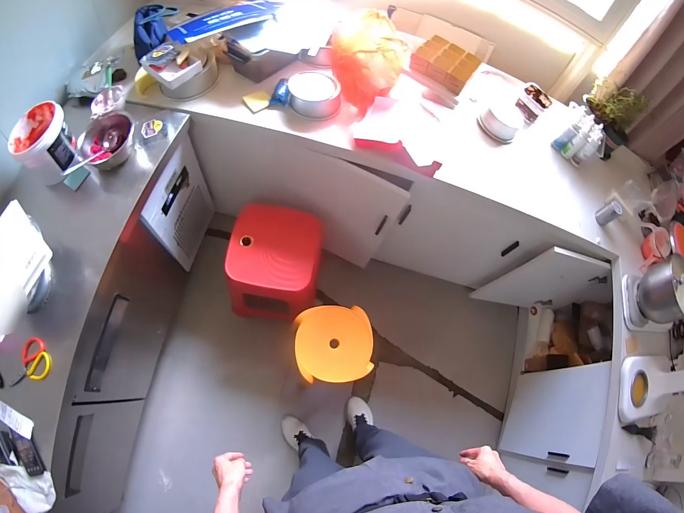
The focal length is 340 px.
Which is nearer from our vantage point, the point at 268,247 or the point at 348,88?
the point at 348,88

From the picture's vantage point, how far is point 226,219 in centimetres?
165.5

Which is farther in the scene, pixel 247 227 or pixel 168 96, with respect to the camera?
pixel 247 227

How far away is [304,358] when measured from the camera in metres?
1.043

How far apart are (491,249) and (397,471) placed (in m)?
0.975

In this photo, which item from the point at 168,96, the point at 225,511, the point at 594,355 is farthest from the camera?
the point at 594,355

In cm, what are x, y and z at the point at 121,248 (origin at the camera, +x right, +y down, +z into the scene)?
(-60.5, -1.6, 78.4)

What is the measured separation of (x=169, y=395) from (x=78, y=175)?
0.991m

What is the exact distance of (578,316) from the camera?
4.752 feet

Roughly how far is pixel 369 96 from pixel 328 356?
2.707ft

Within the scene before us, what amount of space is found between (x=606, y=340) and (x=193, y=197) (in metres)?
2.016

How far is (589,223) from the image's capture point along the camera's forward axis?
3.311 feet

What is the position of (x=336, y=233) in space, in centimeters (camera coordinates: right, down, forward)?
(-2.4, -9.7, 140.0)

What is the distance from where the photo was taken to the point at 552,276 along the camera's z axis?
1245mm

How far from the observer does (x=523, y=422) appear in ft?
4.163

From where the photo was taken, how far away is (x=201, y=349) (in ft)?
4.545

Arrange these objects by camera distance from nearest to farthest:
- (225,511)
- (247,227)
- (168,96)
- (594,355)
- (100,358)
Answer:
(225,511) < (100,358) < (168,96) < (247,227) < (594,355)

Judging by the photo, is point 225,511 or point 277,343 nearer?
point 225,511

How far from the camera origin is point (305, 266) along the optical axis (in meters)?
1.099

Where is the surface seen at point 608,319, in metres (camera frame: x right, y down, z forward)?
(1.378, 0.338, 1.323)

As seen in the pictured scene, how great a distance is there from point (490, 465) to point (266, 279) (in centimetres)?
82.6

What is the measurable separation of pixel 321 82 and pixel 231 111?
28.1cm

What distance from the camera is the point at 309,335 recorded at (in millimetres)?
1058
